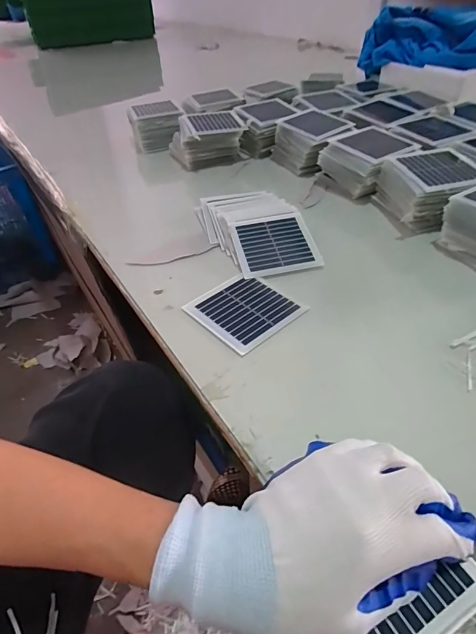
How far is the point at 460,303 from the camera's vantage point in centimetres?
40.9

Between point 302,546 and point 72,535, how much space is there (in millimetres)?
128

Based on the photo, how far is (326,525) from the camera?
0.656 feet

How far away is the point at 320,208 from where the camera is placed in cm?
57.1

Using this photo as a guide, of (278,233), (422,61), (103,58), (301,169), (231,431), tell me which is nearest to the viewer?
(231,431)

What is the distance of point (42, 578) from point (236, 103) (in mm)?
774

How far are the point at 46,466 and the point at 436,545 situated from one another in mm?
235

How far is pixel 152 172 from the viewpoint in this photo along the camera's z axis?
801mm

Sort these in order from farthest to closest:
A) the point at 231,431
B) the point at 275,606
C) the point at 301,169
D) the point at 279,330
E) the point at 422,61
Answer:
1. the point at 422,61
2. the point at 301,169
3. the point at 279,330
4. the point at 231,431
5. the point at 275,606

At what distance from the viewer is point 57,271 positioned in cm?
175.2

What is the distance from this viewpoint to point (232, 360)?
0.357m

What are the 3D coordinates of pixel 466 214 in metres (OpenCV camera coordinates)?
(0.250, -0.112, 0.431)

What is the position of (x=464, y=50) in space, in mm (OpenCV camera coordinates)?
(408, -481, 710)

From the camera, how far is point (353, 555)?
7.52 inches

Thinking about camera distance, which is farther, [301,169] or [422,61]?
[422,61]

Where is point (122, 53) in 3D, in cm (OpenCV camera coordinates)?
(-54.0, -123.4, 184.7)

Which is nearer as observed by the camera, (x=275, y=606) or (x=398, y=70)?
(x=275, y=606)

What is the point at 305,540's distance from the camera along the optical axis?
0.199 m

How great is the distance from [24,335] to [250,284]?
1387 millimetres

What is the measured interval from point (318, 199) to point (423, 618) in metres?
0.504

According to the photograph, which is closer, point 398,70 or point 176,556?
point 176,556

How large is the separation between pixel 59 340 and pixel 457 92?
1.410 m

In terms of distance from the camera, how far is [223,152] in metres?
0.680
